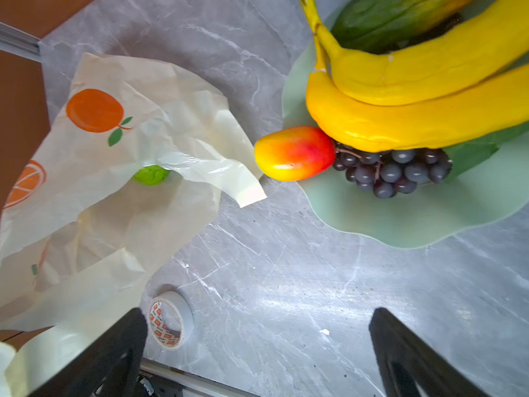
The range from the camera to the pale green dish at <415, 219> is 21.8 cm.
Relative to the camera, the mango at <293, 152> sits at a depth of 21.1 cm.
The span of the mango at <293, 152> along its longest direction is 7.7 cm.
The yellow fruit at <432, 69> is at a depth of 14.0 cm.
